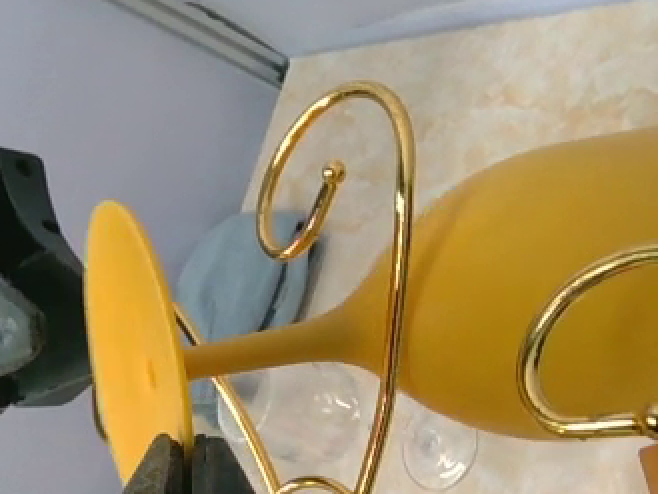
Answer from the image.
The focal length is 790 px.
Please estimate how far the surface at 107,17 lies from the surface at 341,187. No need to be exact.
Approximately 33 cm.
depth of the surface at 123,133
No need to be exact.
Approximately 88 cm.
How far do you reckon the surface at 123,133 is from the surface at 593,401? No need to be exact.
Approximately 78 cm.
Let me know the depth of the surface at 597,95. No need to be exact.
Approximately 58 cm.
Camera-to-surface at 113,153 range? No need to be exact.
Approximately 88 cm.
